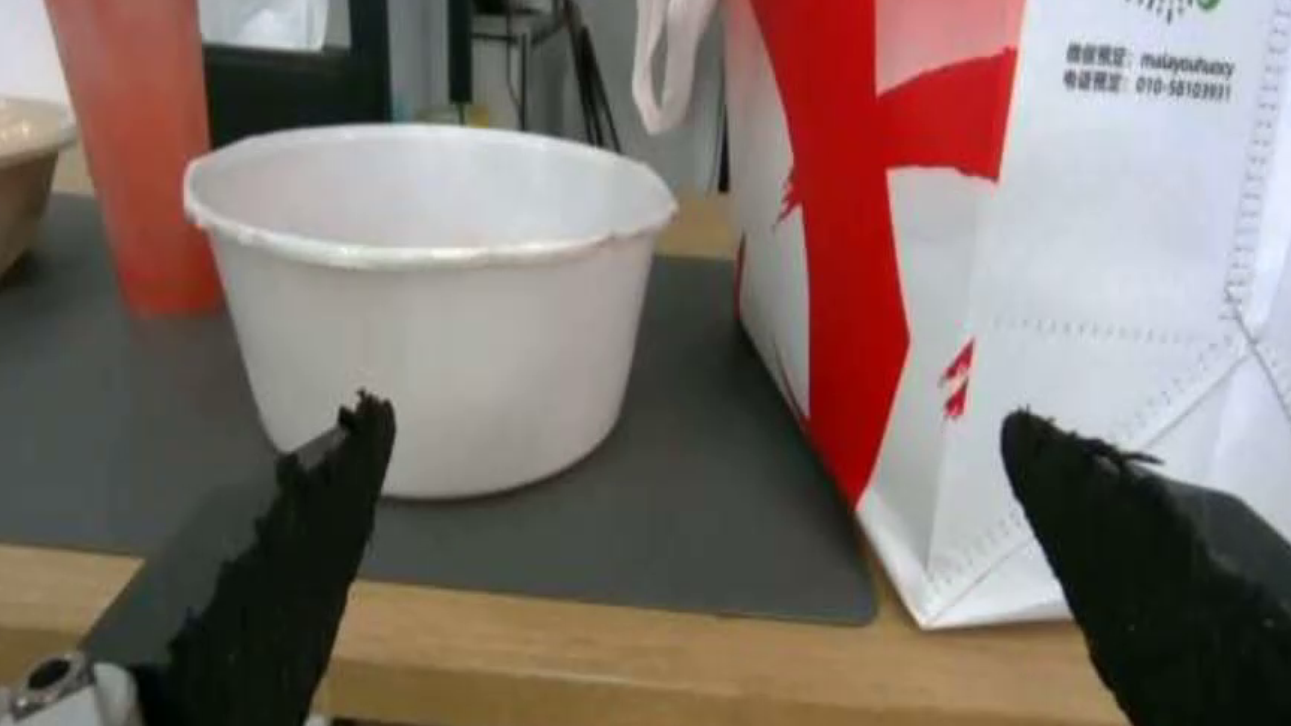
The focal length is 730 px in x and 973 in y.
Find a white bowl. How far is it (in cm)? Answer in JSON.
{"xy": [454, 272], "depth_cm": 27.9}
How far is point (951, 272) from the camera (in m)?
0.25
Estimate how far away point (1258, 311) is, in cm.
25.7
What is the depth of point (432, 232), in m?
0.47
